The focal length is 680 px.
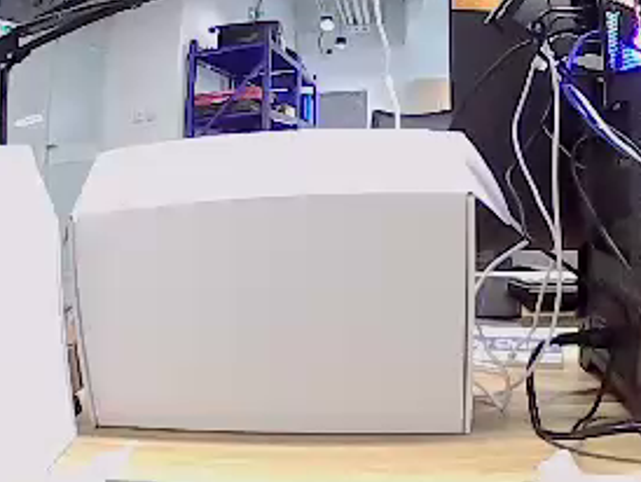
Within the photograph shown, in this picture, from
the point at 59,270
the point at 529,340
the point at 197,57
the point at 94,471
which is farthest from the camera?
the point at 197,57

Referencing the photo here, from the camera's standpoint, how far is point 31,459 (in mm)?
441

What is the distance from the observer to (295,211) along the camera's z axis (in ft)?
1.62

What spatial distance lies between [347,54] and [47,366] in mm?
5194

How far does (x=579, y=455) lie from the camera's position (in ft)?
1.45

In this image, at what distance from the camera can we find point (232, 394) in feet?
1.71

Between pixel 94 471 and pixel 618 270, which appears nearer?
pixel 94 471

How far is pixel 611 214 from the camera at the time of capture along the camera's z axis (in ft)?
1.75

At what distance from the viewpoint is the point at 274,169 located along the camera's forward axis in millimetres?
519

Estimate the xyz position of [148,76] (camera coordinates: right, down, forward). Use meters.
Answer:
(-1.374, -1.324, 4.621)

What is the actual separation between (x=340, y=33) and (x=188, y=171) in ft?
16.94

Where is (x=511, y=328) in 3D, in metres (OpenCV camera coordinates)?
(0.230, 0.105, 0.781)

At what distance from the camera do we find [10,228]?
0.43 m

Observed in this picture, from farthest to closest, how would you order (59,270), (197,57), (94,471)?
(197,57)
(59,270)
(94,471)

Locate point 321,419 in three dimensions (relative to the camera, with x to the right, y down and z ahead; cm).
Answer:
(0.0, 14.1, 51.6)

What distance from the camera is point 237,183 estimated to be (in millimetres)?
511

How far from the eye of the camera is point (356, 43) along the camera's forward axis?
5.37 m

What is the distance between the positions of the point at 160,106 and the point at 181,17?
0.73 metres

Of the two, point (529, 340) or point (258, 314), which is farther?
point (529, 340)

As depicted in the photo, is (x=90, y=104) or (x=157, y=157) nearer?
(x=157, y=157)

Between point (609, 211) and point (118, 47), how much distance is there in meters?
4.79

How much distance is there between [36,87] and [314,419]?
4.30m

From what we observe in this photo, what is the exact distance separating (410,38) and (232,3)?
5.204 ft
